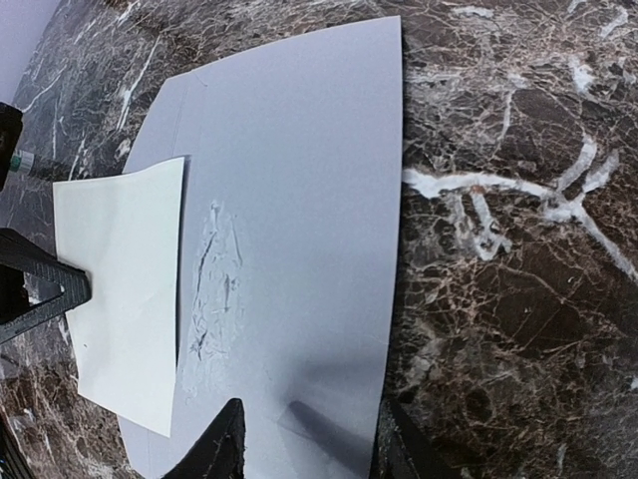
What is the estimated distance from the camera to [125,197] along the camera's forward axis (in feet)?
0.535

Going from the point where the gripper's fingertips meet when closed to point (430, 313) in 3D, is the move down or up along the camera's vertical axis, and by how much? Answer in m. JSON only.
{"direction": "up", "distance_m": 0.030}

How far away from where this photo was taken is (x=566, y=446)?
0.226 feet

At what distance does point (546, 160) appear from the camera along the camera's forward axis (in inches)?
3.34

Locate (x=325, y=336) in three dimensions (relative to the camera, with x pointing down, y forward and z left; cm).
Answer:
(3.1, 10.6, -0.5)

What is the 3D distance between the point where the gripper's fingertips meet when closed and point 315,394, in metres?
0.011

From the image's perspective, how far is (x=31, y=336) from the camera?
0.216 metres

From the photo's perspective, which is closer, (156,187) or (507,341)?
(507,341)

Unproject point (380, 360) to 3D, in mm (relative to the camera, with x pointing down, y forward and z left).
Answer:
(36, 98, -21)

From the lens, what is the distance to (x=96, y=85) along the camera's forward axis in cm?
21.7

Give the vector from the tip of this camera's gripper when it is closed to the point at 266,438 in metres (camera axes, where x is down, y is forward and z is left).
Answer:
(0.020, 0.015, 0.016)

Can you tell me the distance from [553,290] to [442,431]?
0.053 metres

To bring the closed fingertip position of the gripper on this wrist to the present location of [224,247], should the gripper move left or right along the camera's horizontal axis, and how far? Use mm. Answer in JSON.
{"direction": "left", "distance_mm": 33}

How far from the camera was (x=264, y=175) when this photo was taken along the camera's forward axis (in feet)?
0.412

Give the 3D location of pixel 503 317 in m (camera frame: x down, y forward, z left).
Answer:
(0.022, 0.086, -0.056)

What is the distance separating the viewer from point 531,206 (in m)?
0.086

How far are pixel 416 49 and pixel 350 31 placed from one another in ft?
0.098

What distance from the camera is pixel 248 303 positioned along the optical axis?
0.393ft

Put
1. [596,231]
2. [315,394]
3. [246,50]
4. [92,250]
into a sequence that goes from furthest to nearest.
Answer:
[92,250] > [246,50] > [315,394] > [596,231]

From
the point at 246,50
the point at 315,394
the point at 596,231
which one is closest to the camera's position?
the point at 596,231

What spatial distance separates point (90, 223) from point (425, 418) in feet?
0.604

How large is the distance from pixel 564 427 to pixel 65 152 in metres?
0.336

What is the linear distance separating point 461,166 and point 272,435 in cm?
11.1

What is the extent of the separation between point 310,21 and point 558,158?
0.115 metres

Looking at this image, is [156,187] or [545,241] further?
[156,187]

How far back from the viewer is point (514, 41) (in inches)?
3.62
